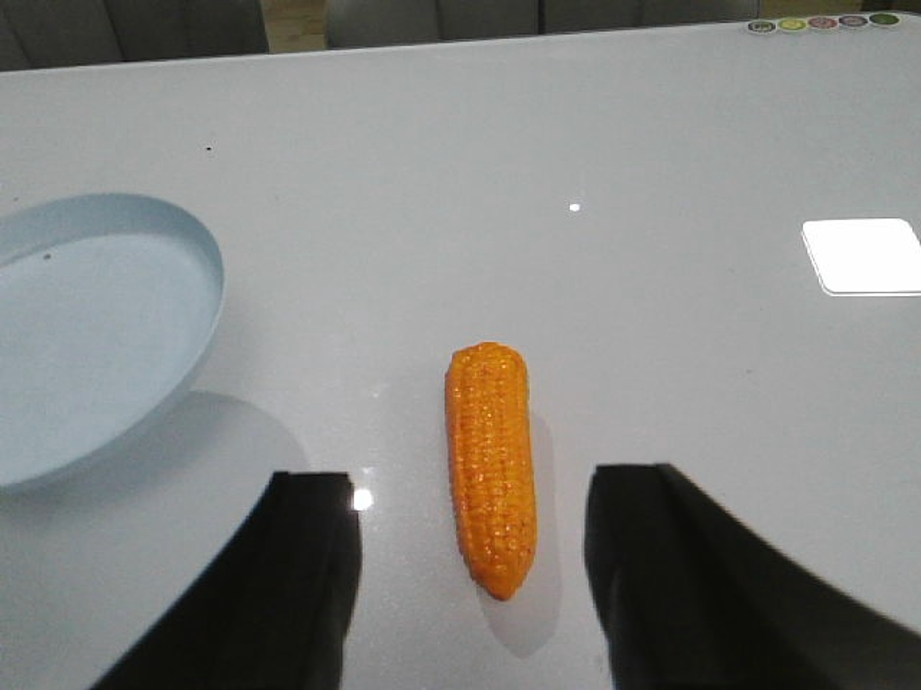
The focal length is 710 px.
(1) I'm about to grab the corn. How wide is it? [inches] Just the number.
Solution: 1.5
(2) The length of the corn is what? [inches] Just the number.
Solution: 5.2
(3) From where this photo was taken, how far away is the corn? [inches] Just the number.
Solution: 14.7
